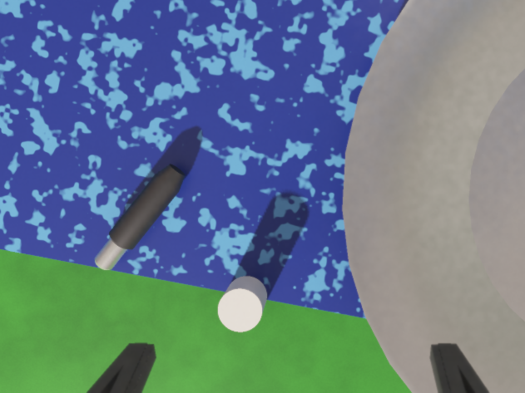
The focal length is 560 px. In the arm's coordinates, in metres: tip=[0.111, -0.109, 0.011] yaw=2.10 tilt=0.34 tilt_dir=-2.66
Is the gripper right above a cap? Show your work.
Cap: pixel (242, 304)
Going straight down, the gripper lands at: (303, 264)
Error right in the image ≈ -0.024 m
Error up in the image ≈ -0.011 m
Image right, in the arm's axes = (cos(yaw), sin(yaw)) = (cos(2.10), sin(2.10)) = (-0.505, 0.863)
Image up, in the arm's axes = (-sin(yaw), cos(yaw)) = (-0.863, -0.505)
Move = error right · image right + error up · image up = -0.024 · (-0.505, 0.863) + (-0.011) · (-0.863, -0.505) = (0.022, -0.015) m
New position = tip + move = (0.111, -0.109) + (0.022, -0.015) = (0.133, -0.124) m
Length of the move = √(0.022² + (-0.015)²) = 0.027 m
Lined up (within 0.02 m)? 0.027 ≥ 0.02, so no
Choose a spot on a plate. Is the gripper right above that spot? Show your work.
Plate: pixel (522, 191)
Going straight down, the gripper lands at: (303, 264)
Error right in the image ≈ 0.094 m
Error up in the image ≈ 0.033 m
Image right, in the arm's axes = (cos(yaw), sin(yaw)) = (cos(2.10), sin(2.10)) = (-0.505, 0.863)
Image up, in the arm's axes = (-sin(yaw), cos(yaw)) = (-0.863, -0.505)
Move = error right · image right + error up · image up = 0.094 · (-0.505, 0.863) + 0.033 · (-0.863, -0.505) = (-0.076, 0.064) m
New position = tip + move = (0.111, -0.109) + (-0.076, 0.064) = (0.035, -0.045) m
Length of the move = √((-0.076)² + 0.064²) = 0.099 m
Lined up (within 0.02 m)? 0.099 ≥ 0.02, so no
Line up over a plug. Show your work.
Plug: pixel (141, 215)
Going straight down, the gripper lands at: (303, 264)
Error right in the image ≈ -0.067 m
Error up in the image ≈ 0.023 m
Image right, in the arm's axes = (cos(yaw), sin(yaw)) = (cos(2.10), sin(2.10)) = (-0.505, 0.863)
Image up, in the arm's axes = (-sin(yaw), cos(yaw)) = (-0.863, -0.505)
Move = error right · image right + error up · image up = -0.067 · (-0.505, 0.863) + 0.023 · (-0.863, -0.505) = (0.014, -0.069) m
New position = tip + move = (0.111, -0.109) + (0.014, -0.069) = (0.125, -0.178) m
Length of the move = √(0.014² + (-0.069)²) = 0.070 m
Lined up before moving (within 0.02 m)? 0.070 ≥ 0.02, so no
